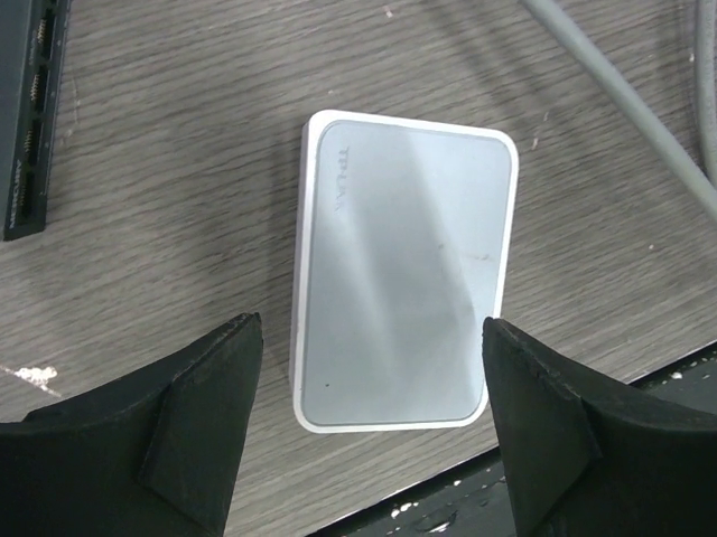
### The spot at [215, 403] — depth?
110 mm

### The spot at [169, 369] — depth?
101 mm

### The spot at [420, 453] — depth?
195 mm

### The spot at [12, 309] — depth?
155 mm

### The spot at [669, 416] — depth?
70 mm

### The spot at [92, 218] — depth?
154 mm

